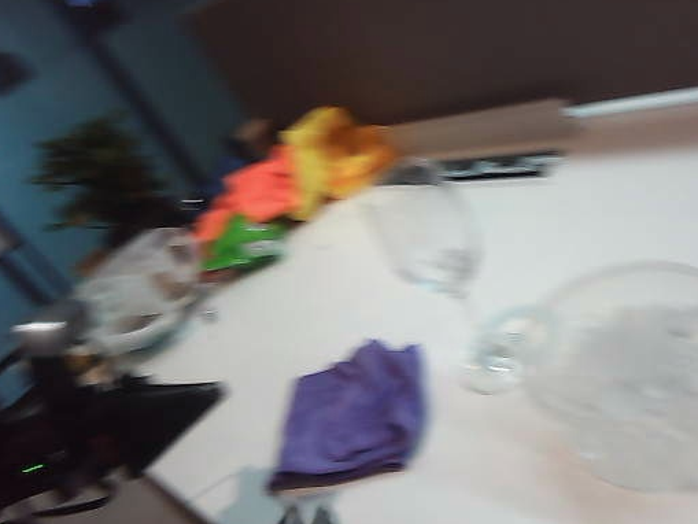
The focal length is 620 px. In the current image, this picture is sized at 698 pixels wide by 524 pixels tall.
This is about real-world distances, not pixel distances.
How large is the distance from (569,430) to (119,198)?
87.6 centimetres

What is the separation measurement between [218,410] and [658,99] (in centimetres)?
65.9

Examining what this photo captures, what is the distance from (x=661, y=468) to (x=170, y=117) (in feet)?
11.183

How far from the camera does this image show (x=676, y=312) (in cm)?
44.6

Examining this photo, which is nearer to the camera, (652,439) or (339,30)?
(652,439)

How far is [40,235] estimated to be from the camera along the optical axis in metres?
3.139

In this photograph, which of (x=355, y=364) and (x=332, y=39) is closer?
(x=355, y=364)

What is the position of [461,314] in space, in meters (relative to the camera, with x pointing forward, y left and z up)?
(0.656, -0.119, -0.056)

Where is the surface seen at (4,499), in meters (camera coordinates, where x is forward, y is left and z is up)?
(0.411, 0.224, -0.155)

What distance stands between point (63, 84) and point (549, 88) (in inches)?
116.55

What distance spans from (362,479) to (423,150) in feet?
2.044

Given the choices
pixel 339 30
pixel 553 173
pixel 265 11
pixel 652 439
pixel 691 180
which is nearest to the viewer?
pixel 652 439

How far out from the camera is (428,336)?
65.9cm

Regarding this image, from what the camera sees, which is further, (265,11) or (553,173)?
(265,11)

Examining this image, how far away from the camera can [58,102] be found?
10.414ft

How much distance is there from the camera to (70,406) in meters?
0.422

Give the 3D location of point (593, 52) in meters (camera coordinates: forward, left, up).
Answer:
(0.771, -0.302, 0.258)

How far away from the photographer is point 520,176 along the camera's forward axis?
0.823 m

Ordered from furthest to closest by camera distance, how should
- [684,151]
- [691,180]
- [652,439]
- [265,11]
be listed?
[265,11]
[684,151]
[691,180]
[652,439]

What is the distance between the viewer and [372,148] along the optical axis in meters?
1.070

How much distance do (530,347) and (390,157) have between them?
59.6 centimetres

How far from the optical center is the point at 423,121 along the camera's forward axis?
0.992m

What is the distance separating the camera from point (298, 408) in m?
0.658
